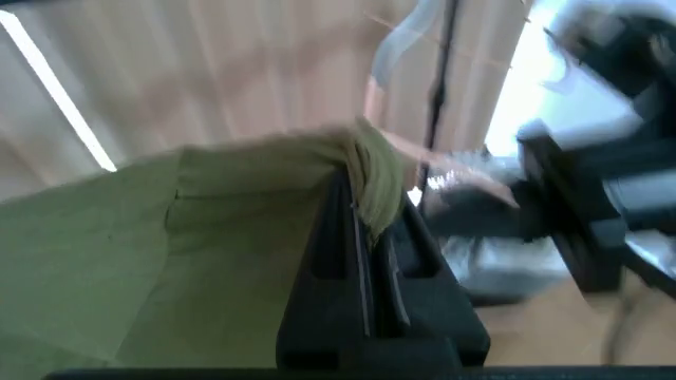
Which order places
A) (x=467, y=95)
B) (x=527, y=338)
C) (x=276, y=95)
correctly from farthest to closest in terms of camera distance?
(x=467, y=95) → (x=527, y=338) → (x=276, y=95)

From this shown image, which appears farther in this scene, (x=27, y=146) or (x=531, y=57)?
(x=531, y=57)

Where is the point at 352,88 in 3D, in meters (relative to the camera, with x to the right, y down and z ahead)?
(0.050, -0.277, 0.947)

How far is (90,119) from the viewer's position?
0.619 meters

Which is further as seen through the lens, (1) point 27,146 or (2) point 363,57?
(2) point 363,57

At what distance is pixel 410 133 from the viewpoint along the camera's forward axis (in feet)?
4.045

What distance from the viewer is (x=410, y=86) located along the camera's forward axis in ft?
3.573

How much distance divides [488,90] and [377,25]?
2.270 feet

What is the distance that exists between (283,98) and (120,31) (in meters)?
0.355

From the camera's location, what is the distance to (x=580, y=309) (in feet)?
3.793

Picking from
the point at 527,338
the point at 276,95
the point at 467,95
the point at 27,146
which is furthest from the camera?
the point at 467,95

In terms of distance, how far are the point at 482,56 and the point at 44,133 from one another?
1.248 meters

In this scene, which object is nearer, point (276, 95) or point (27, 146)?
point (27, 146)

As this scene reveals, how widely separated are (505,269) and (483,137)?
789 mm

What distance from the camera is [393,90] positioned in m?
1.052

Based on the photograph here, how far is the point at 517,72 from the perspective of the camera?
1.313 m

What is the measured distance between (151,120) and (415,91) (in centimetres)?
78.0

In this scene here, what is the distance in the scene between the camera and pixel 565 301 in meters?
1.183

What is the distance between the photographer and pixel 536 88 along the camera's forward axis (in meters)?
1.293

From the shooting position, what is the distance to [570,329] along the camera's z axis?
1118 millimetres

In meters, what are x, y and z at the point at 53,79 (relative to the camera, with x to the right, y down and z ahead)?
(-0.455, -0.176, 0.554)

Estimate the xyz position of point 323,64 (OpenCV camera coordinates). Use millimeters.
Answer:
(-25, -308, 856)

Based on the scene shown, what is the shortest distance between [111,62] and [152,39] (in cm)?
8.7
